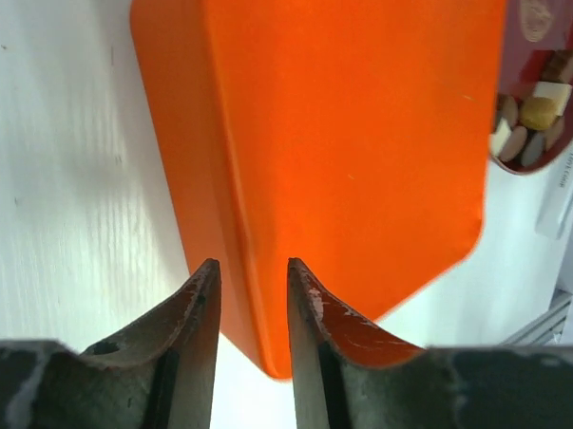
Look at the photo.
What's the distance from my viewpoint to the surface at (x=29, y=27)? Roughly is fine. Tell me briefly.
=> Along the camera's viewing axis, the surface at (x=29, y=27) is 0.14 m out.
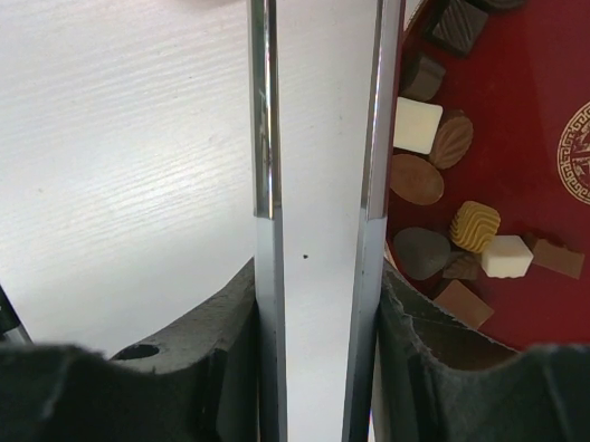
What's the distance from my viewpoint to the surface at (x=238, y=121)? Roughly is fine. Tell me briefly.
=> Along the camera's viewing axis, the surface at (x=238, y=121) is 0.28 m out.
